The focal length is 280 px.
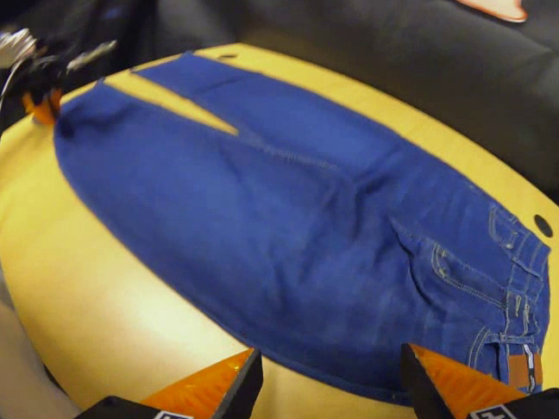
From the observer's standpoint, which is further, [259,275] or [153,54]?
[153,54]

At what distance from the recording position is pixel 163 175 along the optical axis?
0.286 m

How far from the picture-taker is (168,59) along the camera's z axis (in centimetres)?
55.2

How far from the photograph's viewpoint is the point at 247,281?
0.707ft

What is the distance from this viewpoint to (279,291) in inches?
8.32

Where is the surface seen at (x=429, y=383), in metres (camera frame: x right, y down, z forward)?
(0.061, 0.085, 0.084)

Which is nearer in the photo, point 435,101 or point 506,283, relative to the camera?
point 506,283

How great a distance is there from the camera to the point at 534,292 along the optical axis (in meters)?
0.205

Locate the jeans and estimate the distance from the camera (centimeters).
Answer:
[279,210], 26.3 centimeters

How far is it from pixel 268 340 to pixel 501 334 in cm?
22.5

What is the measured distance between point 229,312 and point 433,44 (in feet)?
2.026

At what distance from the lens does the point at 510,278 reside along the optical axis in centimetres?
22.0

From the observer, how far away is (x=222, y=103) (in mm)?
400

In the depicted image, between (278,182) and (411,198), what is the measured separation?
15.2 cm

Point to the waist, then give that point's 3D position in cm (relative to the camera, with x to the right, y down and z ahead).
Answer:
(521, 297), at (26.3, 10.6, 20.3)

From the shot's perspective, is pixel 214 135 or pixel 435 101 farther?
pixel 435 101

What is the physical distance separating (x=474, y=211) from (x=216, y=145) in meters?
0.338

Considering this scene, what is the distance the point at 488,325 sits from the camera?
18.5 centimetres

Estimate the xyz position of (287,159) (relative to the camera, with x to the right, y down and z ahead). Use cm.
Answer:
(0.8, -6.6, 31.7)
